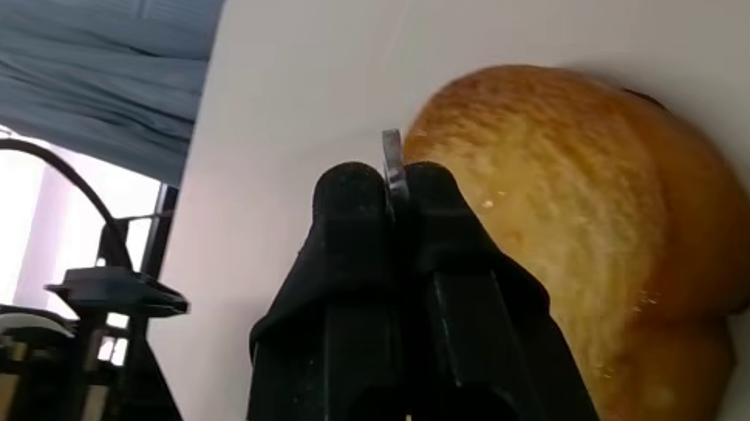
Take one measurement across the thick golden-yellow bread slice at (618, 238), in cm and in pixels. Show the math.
Physical span ≈ 8.4 cm
Opposite edges: (504, 67), (722, 394)
Apparent span = sqrt((722 - 504)^2 + (394 - 67)^2) = 393 px
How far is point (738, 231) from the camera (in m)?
0.11
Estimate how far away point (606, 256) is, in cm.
11.4
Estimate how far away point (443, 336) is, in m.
0.06
